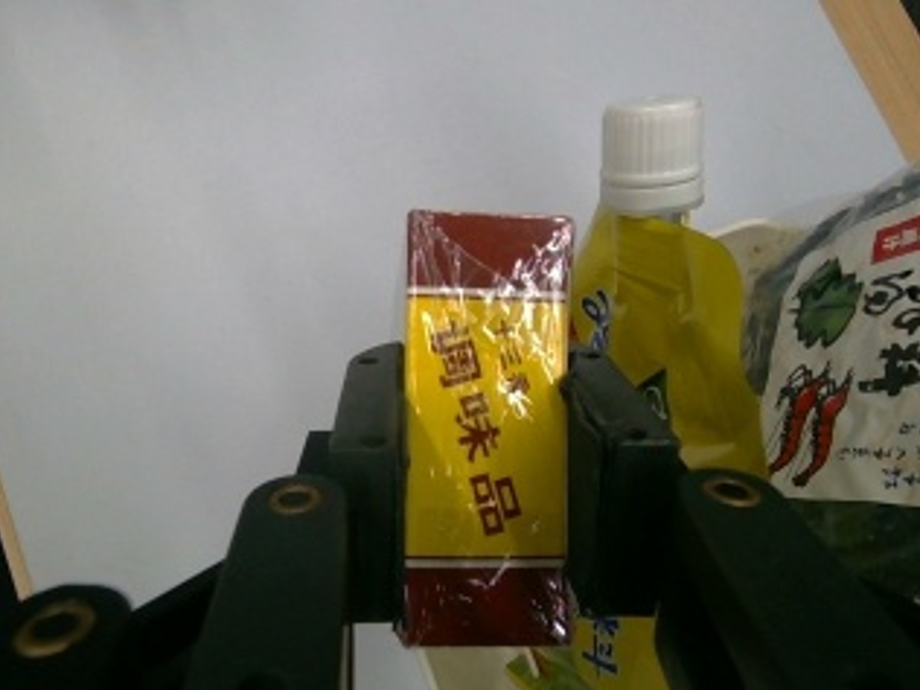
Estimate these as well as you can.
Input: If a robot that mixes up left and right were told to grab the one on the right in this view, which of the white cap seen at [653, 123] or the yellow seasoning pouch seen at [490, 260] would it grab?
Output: The yellow seasoning pouch
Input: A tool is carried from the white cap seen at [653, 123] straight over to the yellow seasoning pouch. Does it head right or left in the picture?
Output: Left
